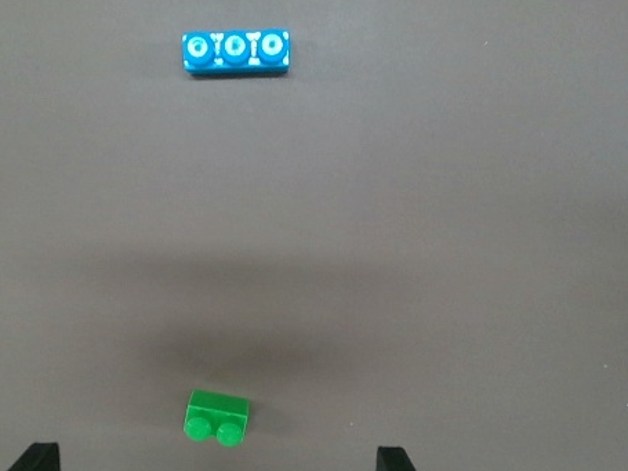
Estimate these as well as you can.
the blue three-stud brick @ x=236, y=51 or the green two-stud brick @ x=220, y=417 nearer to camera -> the blue three-stud brick
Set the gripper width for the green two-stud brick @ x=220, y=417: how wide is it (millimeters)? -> 46 millimeters
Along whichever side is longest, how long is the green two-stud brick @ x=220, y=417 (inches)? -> 2.6 inches
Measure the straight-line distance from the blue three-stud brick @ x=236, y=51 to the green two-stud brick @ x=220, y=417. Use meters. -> 0.353 meters
